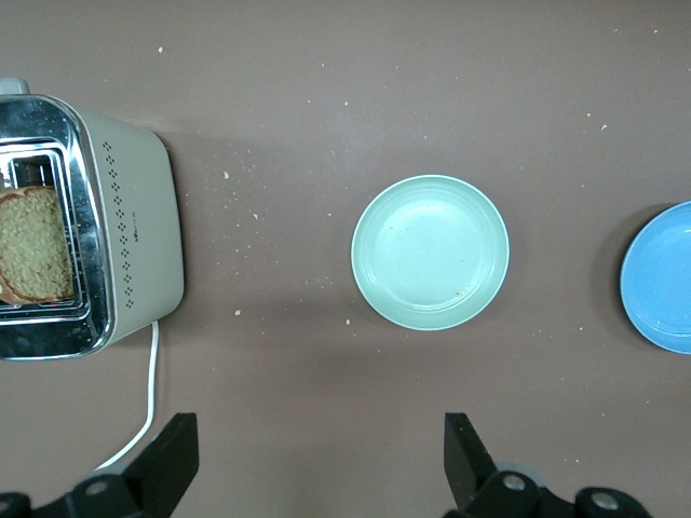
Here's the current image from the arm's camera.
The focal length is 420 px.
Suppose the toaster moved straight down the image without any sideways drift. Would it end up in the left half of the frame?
yes
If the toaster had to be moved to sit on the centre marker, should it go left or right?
right
